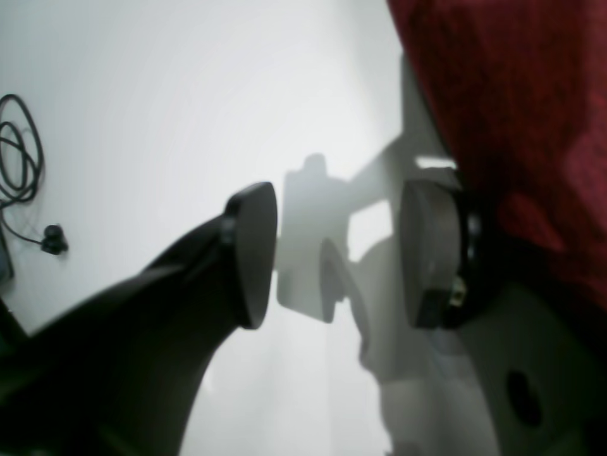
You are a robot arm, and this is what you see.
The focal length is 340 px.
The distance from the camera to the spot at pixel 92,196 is 274 mm.
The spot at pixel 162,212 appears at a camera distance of 216 mm.
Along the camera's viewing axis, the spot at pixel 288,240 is 153 mm out.
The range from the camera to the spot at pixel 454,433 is 117 mm.
